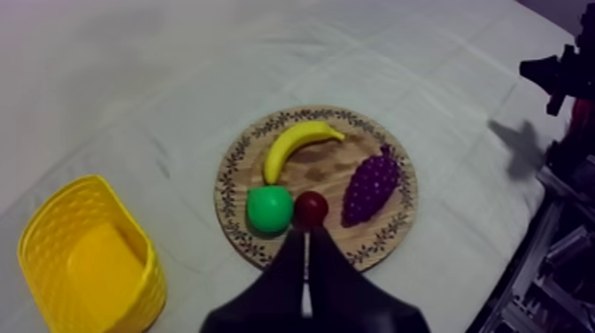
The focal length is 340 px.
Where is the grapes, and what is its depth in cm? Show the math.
Location: (371, 188)
Endpoints: (343, 224), (391, 157)
Span in the image = √((391 − 343)² + (224 − 157)²) = 82 px
Real span ≈ 12.7 cm
Depth = focal length × real span ÷ span in the image = 340 × 12.7 ÷ 82 = 52.7 cm
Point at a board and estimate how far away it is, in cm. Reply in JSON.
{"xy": [400, 232], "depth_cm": 49.1}
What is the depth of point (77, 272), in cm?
46.8
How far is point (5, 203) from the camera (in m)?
0.527
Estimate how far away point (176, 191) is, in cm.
55.7
